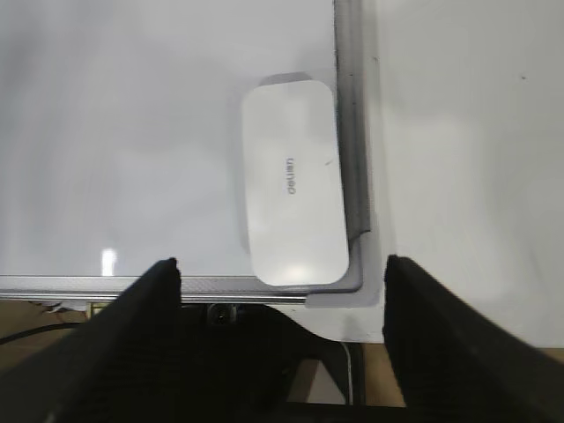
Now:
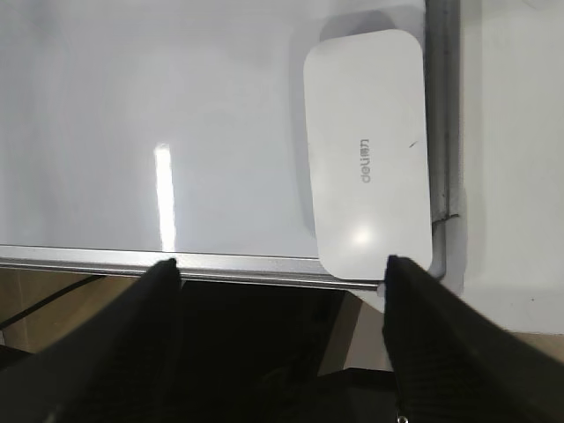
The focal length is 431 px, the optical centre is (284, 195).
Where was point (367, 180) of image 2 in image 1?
[293, 192]
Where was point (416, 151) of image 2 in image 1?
[331, 169]
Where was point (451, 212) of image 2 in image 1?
[364, 229]
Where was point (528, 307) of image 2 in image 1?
hidden
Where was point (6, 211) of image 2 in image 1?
out of view
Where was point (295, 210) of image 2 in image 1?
[232, 233]
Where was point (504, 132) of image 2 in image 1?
[401, 165]
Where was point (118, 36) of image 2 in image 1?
[84, 87]
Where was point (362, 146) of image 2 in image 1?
[288, 164]
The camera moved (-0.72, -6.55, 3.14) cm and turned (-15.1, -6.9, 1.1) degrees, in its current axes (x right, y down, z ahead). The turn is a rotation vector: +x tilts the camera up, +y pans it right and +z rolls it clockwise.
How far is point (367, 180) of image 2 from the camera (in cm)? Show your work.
Match in image 1: (293, 192)
Lens distortion: small
Corrected for the turn = (293, 192) rotated by (15.1, 6.9, -1.1) degrees = (346, 74)
Shift in y = 74 - 180 = -106 px
Pixels from centre = 74 - 195 = -121 px
Depth = (focal length * move down - pixels from centre * move ahead) / shift = (431 * (-6.55) - (-121) * 3.14) / (-106) = (-2823.05 - (-379.94)) / (-106) = -2443.11 / (-106) = 23.0 cm
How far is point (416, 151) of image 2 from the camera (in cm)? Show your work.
Match in image 1: (331, 169)
Lens distortion: small
Corrected for the turn = (331, 169) rotated by (15.1, 6.9, -1.1) degrees = (387, 47)
Shift in y = 47 - 151 = -104 px
Pixels from centre = 47 - 195 = -148 px
Depth = (focal length * move down - pixels from centre * move ahead) / shift = (431 * (-6.55) - (-148) * 3.14) / (-104) = (-2823.05 - (-464.72)) / (-104) = -2358.33 / (-104) = 22.7 cm
